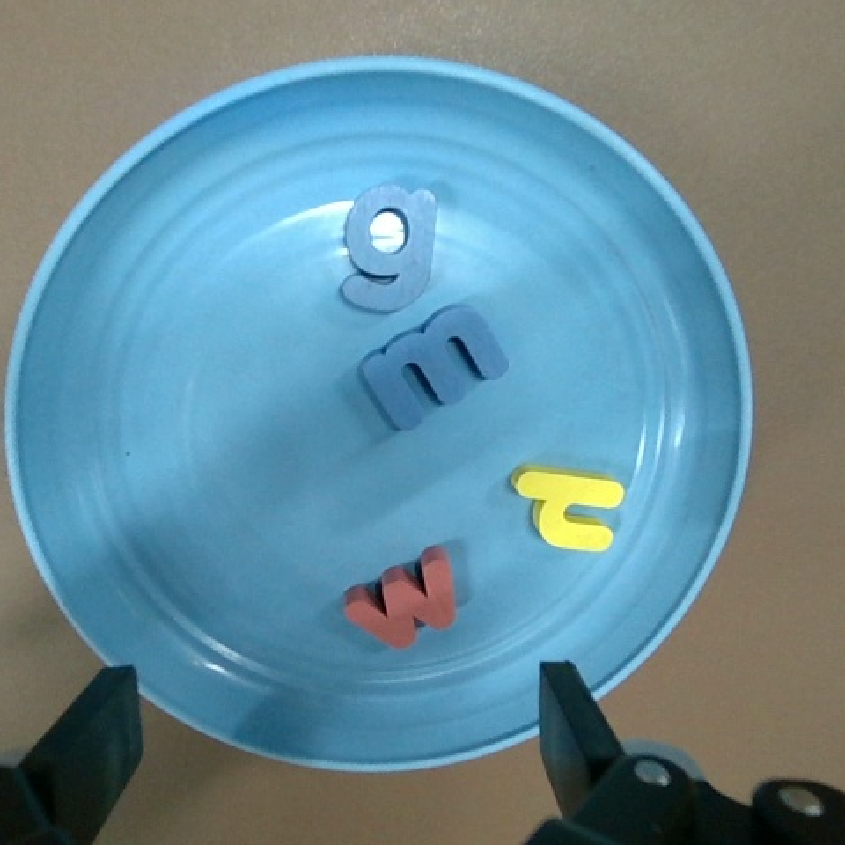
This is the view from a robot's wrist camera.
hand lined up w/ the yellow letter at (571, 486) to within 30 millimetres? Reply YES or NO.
NO
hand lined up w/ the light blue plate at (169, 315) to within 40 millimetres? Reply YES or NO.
NO
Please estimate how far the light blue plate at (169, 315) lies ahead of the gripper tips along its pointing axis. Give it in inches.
around 1.2 inches
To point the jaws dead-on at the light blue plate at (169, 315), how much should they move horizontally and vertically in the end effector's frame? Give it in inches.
1.9 inches left / 3.4 inches up
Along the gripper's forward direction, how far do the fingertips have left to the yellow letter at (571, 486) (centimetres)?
around 3.9 centimetres
